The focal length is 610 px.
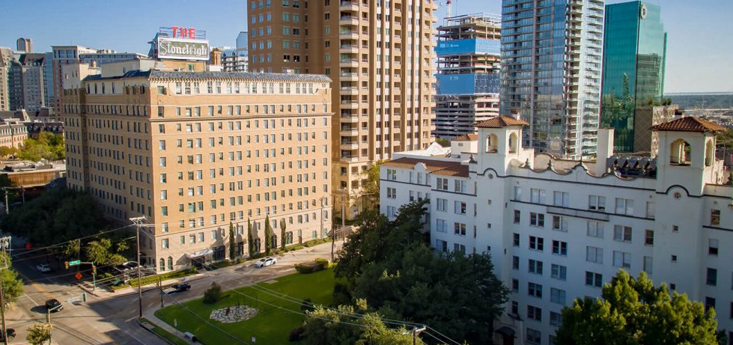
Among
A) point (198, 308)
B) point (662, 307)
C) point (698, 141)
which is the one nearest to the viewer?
point (662, 307)

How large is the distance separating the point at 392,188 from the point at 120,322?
1445 inches

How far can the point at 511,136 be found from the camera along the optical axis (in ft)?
208

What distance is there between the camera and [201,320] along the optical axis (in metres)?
70.2

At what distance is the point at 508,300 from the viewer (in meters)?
61.1

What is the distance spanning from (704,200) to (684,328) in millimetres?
13352

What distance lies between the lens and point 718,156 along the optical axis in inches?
3162

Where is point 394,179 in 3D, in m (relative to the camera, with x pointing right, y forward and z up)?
(3.46, 77.49, -0.87)

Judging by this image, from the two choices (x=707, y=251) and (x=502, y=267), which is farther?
(x=502, y=267)

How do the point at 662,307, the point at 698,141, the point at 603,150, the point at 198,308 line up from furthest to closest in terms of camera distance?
the point at 198,308
the point at 603,150
the point at 698,141
the point at 662,307

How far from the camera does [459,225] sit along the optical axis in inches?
2690

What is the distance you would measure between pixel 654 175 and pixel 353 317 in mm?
29430

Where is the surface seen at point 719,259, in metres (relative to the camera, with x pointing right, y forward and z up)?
(28.38, 50.73, -7.01)

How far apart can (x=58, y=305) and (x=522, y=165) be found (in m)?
58.3

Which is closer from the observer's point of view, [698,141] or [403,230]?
[698,141]

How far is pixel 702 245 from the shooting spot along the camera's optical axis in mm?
51351

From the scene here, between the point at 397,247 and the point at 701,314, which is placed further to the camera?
the point at 397,247

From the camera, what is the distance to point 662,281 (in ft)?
175

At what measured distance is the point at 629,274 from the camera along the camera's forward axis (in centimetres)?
5203

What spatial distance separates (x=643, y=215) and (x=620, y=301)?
12.6 meters

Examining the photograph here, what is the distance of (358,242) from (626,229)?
1124 inches

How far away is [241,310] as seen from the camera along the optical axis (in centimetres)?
7280

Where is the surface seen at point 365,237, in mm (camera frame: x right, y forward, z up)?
(-196, 69344, -7400)
